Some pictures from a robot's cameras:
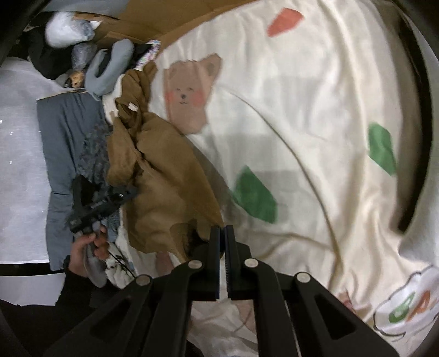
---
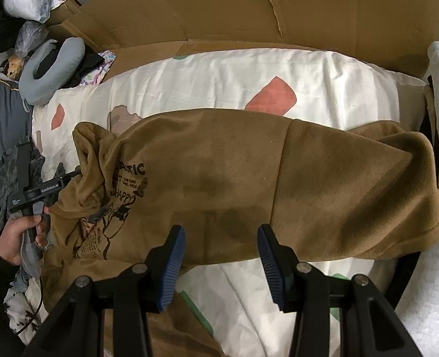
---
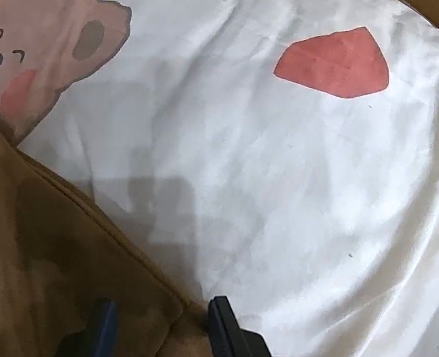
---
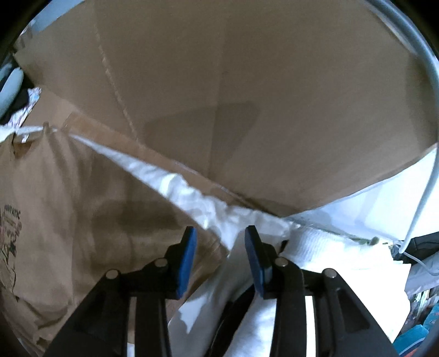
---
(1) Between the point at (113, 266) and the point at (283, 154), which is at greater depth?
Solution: The point at (113, 266)
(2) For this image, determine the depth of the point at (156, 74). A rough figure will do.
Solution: 0.10 m
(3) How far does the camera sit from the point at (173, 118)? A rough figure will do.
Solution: 0.14 m
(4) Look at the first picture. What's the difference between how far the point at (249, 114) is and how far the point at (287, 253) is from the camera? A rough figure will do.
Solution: 0.03 m
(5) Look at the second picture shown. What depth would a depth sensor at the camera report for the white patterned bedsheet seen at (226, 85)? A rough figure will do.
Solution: 0.26 m
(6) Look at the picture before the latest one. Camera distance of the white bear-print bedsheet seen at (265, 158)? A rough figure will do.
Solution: 0.18 m
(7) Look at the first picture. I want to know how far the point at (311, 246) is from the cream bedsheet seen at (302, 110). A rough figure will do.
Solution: 0.15 m
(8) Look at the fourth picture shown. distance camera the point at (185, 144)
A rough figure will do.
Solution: 0.17 m
